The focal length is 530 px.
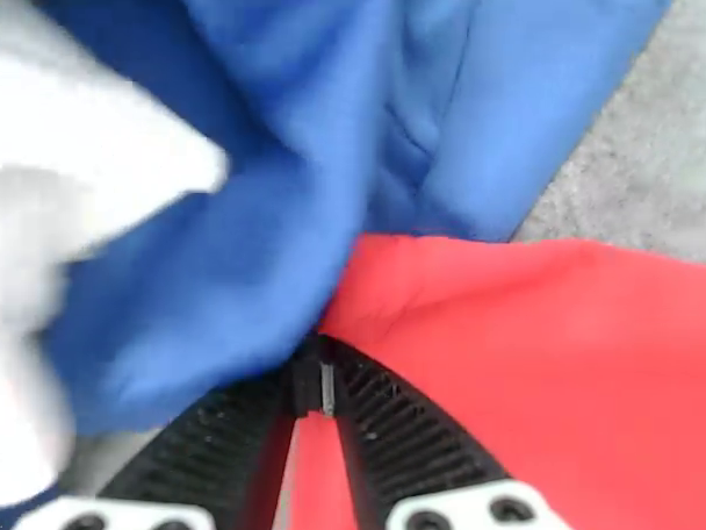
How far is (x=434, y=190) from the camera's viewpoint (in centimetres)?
13.8

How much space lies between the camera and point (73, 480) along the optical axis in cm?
14.9

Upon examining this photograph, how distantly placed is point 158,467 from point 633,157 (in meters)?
0.132

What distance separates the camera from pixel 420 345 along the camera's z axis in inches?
5.60

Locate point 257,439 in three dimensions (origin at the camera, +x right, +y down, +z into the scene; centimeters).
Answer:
(-1.7, 3.1, 9.3)

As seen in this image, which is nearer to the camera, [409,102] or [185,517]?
[185,517]

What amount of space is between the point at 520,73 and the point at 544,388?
82 mm

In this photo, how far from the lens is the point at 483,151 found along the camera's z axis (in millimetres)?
134

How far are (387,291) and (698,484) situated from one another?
0.106 m

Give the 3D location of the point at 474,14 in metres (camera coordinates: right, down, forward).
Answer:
(0.030, -0.062, 0.133)

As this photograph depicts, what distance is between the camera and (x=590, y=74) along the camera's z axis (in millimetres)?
132

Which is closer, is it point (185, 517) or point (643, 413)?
point (185, 517)

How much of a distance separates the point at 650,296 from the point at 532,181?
4.2 cm

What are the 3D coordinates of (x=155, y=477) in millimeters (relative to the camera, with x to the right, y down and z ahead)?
(-31, 33, 82)

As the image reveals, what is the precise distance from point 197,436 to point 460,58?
108 millimetres

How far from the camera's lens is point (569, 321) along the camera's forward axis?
0.138 meters

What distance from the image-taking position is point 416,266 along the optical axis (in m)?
0.135

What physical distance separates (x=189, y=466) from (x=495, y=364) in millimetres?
86

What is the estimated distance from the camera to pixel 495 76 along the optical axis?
13.4 centimetres

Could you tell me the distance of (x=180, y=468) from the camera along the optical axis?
85 mm
